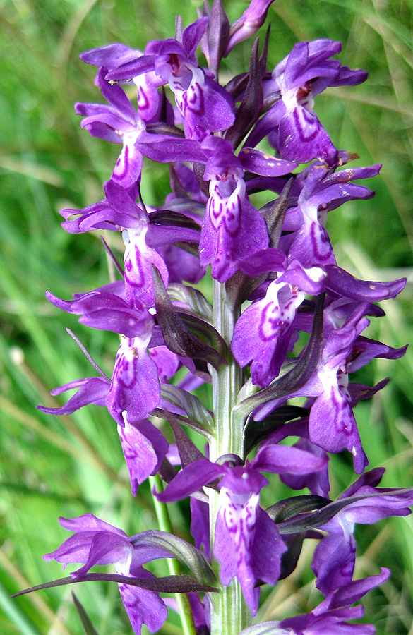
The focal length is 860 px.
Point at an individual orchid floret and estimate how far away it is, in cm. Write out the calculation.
Pixel: (245, 513)
Edges: (252, 612), (263, 447)
Apparent size = √((263 - 252)² + (612 - 447)²) = 165 px
True size ≈ 1.8 cm
Distance = focal length × true size / apparent size = 860 × 1.8 / 165 = 9.4 cm
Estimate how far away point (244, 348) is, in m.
0.098
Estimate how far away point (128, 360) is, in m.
0.102
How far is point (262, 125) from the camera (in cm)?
10.8
